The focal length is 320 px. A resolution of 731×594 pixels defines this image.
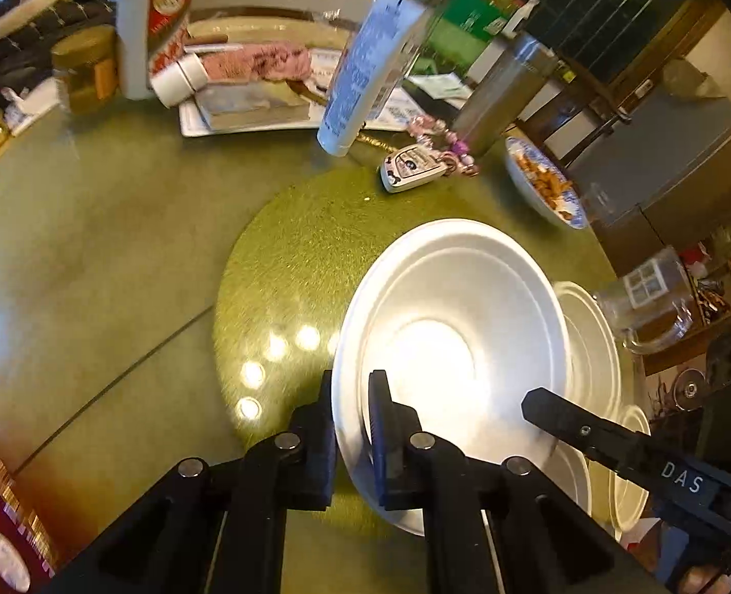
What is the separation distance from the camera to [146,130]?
22.6 cm

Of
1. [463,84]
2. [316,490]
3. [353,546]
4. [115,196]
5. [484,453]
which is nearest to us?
[316,490]

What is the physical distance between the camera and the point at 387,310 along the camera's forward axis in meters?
0.143

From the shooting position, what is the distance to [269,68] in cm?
27.4

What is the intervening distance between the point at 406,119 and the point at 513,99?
0.476 feet

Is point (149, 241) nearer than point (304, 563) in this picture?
No

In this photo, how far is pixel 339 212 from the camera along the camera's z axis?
0.254m

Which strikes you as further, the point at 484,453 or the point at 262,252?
the point at 262,252

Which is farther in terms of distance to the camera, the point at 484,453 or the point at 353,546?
the point at 353,546

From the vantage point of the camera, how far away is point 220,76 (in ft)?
0.782

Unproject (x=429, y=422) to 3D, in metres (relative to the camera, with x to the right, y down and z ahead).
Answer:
(0.034, 0.066, 0.155)

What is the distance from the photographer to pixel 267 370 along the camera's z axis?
0.605ft

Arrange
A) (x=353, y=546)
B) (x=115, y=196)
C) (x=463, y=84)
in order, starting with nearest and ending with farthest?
(x=353, y=546), (x=115, y=196), (x=463, y=84)

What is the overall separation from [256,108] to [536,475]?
32.6 cm

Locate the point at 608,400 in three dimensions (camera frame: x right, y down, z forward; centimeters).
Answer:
(24.6, 10.3, 23.7)

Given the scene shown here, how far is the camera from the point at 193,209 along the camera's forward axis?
0.726 feet

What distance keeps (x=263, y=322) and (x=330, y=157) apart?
18.4 centimetres

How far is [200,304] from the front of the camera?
0.199 meters

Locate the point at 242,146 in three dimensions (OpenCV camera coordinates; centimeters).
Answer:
(-11.4, -14.2, 25.8)

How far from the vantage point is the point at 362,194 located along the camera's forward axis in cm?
27.3

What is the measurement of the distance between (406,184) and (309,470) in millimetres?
262

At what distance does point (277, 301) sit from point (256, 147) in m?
0.162

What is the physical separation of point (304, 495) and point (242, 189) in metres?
0.244
